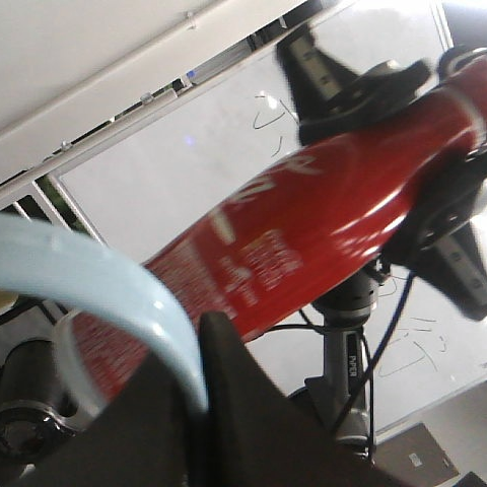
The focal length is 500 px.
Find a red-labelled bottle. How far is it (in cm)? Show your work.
Location: (315, 217)
Edge pixels: (315, 143), (383, 244)
Apparent span = sqrt((383 - 315)^2 + (244 - 143)^2) = 122 px
True span ≈ 6.2 cm
Distance = focal length * true span / apparent span = 500 * 6.2 / 122 = 25.4 cm
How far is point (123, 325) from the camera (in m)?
0.082
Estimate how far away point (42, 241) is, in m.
0.082
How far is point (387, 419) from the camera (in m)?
1.426
